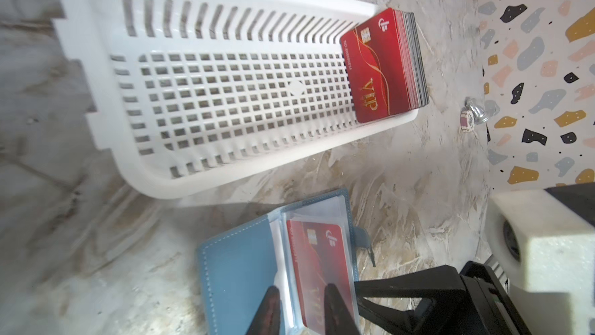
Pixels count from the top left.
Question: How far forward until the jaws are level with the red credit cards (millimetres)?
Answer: In the pointing direction, the distance still to close between the jaws and the red credit cards is 170 millimeters.

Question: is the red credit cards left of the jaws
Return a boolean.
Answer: False

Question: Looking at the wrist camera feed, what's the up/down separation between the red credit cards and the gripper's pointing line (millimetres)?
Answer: According to the wrist camera, the red credit cards sits relative to the claw's center line at 77 millimeters up.

